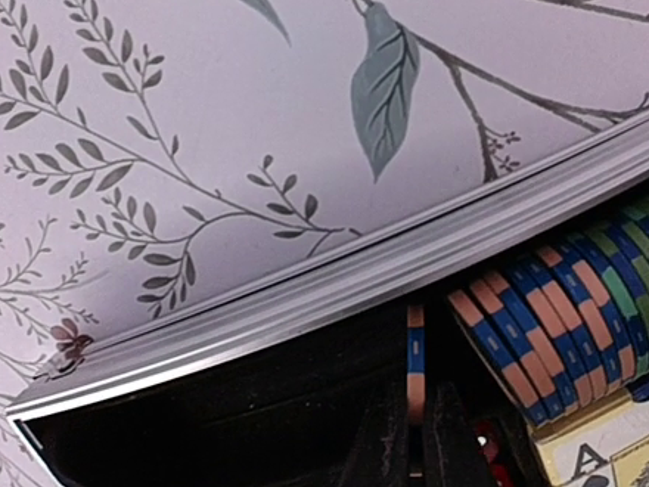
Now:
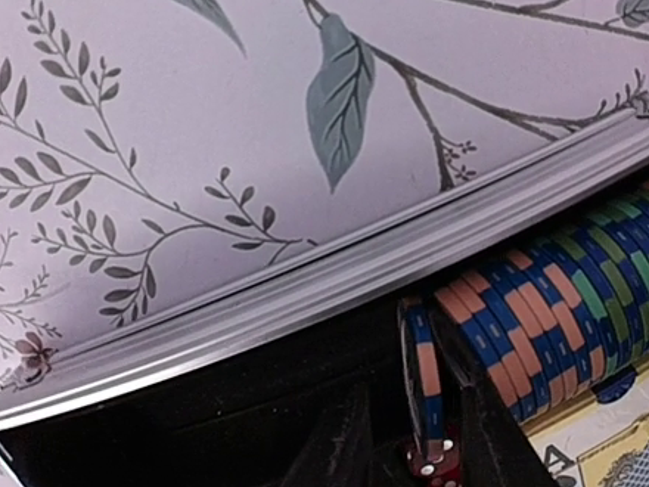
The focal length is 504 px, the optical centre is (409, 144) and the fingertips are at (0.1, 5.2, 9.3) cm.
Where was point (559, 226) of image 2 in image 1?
[593, 221]
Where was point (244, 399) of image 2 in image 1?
[277, 392]
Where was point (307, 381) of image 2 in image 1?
[341, 375]
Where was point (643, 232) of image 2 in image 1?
out of view
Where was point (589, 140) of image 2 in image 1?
[626, 134]
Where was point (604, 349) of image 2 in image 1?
[633, 348]
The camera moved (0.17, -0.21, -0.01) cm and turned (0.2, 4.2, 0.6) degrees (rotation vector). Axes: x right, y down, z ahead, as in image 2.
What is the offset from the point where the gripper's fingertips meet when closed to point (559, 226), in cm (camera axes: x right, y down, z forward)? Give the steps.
In image 1: (593, 221)
Lens distortion: small
Corrected for the turn = (593, 221) rotated by (-0.2, -4.2, -0.6) degrees = (553, 219)
Shift in y = 219 - 226 = -7 px, too small to triangulate
Depth ≈ 10.3 cm
Right of the camera = (x - centre x) · depth / focal length = (559 - 409) · 10.3 / 504 = 3.1 cm
Down from the camera = (y - centre y) · depth / focal length = (226 - 144) · 10.3 / 504 = 1.7 cm
Offset = (right, down, depth) - fingertips = (3.1, 1.7, 10.3) - (0.1, 5.2, 9.3) = (3.0, -3.5, 1.0) cm
Is that point where the fingertips would close? no
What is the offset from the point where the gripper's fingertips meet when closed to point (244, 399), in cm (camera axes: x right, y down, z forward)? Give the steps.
In image 1: (277, 392)
Lens distortion: too large to triangulate
Depth ≈ 11.1 cm
Right of the camera ≈ -4.2 cm
Down from the camera ≈ 6.4 cm
Offset = (right, down, depth) - fingertips = (-4.2, 6.4, 11.1) - (0.1, 5.2, 9.3) = (-4.3, 1.2, 1.8) cm
Is that point where the fingertips would close? maybe
